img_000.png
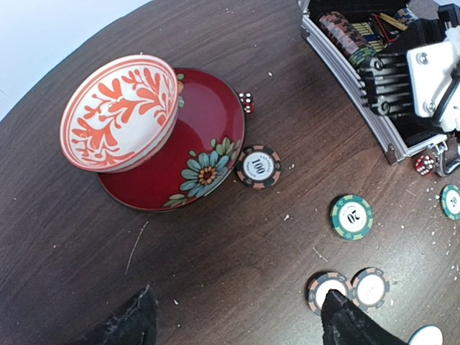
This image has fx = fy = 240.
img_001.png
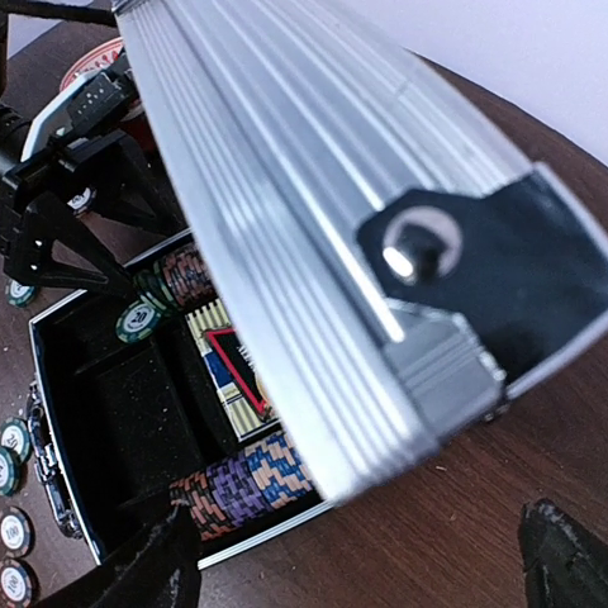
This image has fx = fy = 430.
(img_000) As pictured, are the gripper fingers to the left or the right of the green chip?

Left

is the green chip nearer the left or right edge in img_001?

Left

